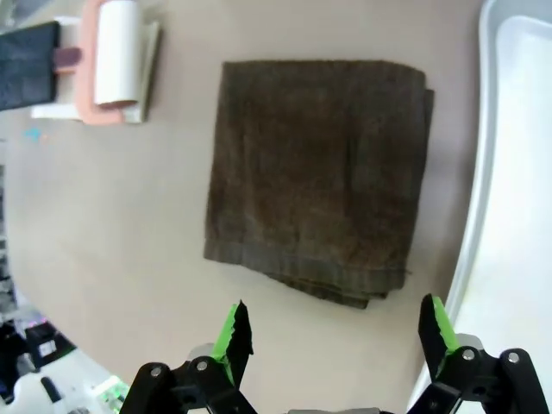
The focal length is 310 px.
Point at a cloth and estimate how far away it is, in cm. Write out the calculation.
Position in the image: (320, 173)
Edge pixels: (303, 292), (330, 60)
Span in the image = √((330 − 303)² + (292 − 60)²) = 234 px
True span ≈ 16.9 cm
Depth = focal length × true span / span in the image = 310 × 16.9 / 234 = 22.4 cm
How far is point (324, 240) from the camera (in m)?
0.21
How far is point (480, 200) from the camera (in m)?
0.16
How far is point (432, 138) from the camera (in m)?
0.18
